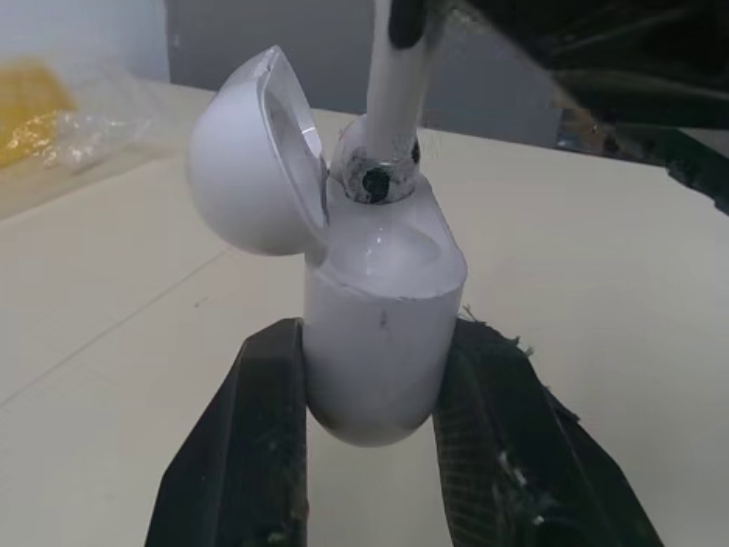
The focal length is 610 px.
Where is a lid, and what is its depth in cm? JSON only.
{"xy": [257, 173], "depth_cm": 6.5}
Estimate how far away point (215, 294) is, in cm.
33.8
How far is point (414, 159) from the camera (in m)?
0.072
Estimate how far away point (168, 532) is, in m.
0.061
